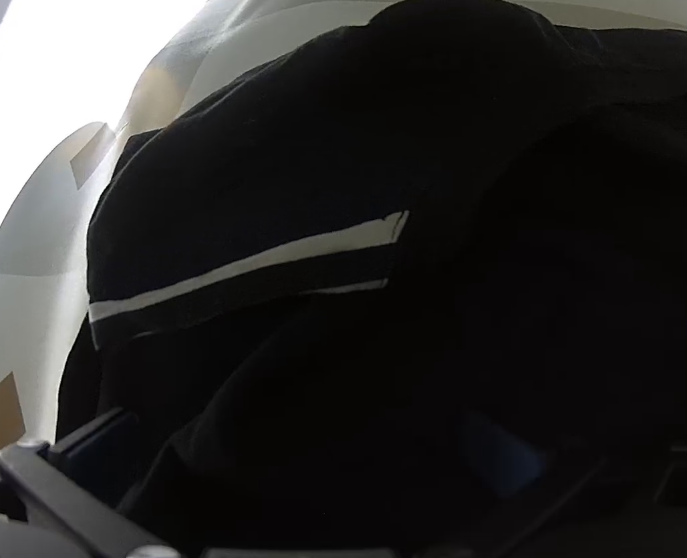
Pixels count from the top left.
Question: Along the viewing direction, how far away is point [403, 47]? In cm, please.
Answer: About 12.9 centimeters

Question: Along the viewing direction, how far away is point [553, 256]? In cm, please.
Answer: About 13.9 centimeters

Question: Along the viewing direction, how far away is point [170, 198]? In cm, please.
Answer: About 14.4 centimeters

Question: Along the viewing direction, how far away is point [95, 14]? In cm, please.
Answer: About 38.8 centimeters

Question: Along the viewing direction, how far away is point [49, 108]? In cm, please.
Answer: About 32.0 centimeters

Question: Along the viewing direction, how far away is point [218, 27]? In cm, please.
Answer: About 30.3 centimeters

